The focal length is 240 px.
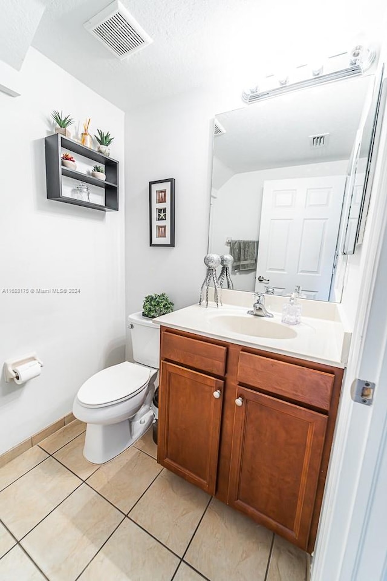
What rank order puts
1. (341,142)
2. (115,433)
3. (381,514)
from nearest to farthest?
(381,514)
(341,142)
(115,433)

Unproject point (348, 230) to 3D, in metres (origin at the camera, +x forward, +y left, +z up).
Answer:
(1.06, -0.68, 0.27)

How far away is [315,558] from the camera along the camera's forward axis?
0.82 meters

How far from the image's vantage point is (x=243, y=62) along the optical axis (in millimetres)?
1312

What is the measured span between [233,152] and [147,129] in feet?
2.32

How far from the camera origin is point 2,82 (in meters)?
1.15

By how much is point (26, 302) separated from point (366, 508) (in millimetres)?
1672

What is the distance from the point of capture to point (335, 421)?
0.82m

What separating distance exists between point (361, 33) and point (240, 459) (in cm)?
191

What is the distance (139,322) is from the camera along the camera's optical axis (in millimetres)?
1620

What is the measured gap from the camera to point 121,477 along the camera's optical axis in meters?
1.32

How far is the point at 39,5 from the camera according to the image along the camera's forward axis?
1030 millimetres

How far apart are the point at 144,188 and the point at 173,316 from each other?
109 centimetres

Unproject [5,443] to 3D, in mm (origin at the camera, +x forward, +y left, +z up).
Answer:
(1373, 1079, -878)

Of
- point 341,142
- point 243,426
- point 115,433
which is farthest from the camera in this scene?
point 115,433

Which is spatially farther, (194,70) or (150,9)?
(194,70)

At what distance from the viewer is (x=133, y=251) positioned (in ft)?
6.33

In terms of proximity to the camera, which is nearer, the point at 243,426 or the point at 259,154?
the point at 243,426

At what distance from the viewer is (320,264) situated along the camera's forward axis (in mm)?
1317

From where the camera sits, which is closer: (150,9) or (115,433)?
(150,9)

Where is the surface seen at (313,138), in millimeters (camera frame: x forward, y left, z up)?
(1269, -635, 805)

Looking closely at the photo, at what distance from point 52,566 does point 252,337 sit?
1192 mm

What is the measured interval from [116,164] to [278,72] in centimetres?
112
